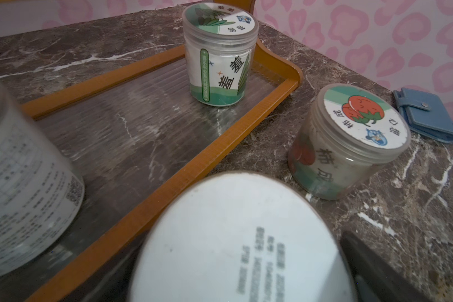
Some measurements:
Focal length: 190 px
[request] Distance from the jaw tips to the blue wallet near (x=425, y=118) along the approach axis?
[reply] 8.8 in more.
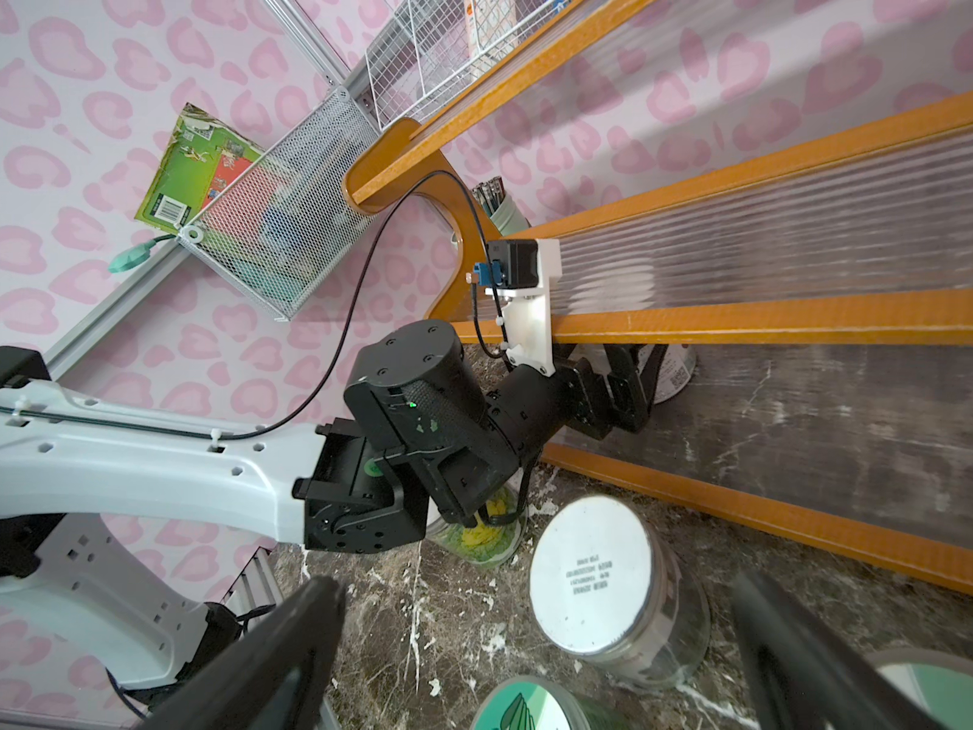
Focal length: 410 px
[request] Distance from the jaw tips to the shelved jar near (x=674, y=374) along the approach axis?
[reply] 11.8 in more.
